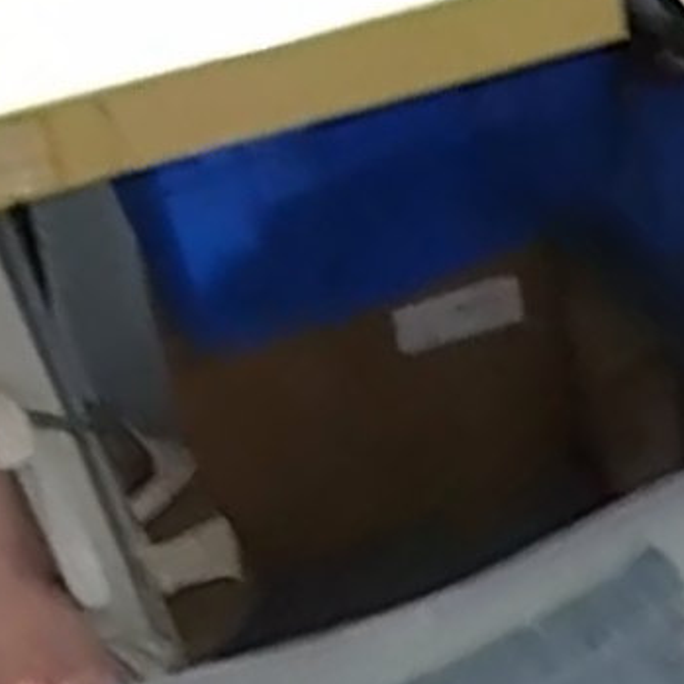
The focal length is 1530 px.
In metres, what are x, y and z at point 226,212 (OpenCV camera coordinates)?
(-0.079, -0.089, 1.060)

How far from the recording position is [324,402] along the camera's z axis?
124.7 cm

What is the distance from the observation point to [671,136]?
44.78 inches

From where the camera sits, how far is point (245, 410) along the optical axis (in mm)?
1241

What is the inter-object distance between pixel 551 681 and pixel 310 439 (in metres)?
0.569

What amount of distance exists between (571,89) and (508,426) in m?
0.302

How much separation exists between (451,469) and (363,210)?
268 millimetres

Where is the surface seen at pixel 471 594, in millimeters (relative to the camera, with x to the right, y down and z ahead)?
(64, 123, 761)

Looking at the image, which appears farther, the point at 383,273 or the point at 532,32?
the point at 383,273

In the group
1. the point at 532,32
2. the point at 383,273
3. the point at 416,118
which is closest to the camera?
the point at 532,32

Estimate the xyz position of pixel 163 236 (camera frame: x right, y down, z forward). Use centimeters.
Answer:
(-12.3, -7.4, 107.6)

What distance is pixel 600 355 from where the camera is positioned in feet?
4.047

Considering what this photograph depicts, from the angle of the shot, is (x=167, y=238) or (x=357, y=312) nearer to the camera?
(x=167, y=238)

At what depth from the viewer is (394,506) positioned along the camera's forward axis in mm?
1285

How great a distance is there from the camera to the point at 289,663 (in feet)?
2.496

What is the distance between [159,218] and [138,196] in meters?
0.032

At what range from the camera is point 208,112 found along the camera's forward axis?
1.870ft

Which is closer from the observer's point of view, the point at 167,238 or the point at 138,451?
the point at 167,238

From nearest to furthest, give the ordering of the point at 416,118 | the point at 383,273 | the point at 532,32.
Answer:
the point at 532,32 < the point at 416,118 < the point at 383,273

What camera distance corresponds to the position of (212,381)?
1224mm

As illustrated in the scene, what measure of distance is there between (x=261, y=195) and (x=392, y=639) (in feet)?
1.310

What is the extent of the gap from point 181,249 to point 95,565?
24.7cm

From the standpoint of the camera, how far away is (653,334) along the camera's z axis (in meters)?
1.215
